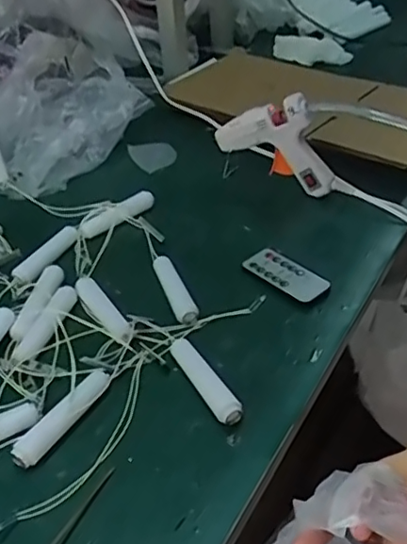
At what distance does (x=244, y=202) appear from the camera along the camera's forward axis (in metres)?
0.686

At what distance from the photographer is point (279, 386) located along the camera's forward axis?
450 mm

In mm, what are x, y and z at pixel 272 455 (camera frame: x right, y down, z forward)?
(48, 128, 397)

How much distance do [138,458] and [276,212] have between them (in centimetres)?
33.9

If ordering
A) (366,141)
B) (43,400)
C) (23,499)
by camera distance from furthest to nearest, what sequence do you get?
(366,141) > (43,400) > (23,499)

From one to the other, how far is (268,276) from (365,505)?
30.6cm

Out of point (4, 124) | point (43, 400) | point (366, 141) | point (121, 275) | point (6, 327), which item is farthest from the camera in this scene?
point (4, 124)

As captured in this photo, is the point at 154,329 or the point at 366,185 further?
the point at 366,185

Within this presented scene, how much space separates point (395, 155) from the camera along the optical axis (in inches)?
25.88

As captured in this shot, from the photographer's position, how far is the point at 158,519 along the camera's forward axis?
369mm

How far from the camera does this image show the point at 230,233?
0.642 m

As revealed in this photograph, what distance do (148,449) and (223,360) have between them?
9.8 cm

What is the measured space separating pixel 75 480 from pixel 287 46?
91.8cm

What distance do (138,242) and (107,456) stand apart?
0.248 metres

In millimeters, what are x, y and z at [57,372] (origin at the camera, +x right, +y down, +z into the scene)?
(-118, 82, 474)

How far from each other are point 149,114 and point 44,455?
541 millimetres

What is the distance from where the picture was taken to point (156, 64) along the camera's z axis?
3.279 feet

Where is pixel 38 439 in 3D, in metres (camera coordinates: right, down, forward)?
(-0.116, 0.118, 0.406)

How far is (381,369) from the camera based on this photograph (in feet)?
2.261

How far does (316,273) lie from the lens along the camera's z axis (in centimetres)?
55.1

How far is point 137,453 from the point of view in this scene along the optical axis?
16.20 inches

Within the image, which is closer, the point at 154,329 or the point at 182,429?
the point at 182,429

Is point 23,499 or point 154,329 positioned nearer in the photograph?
point 23,499
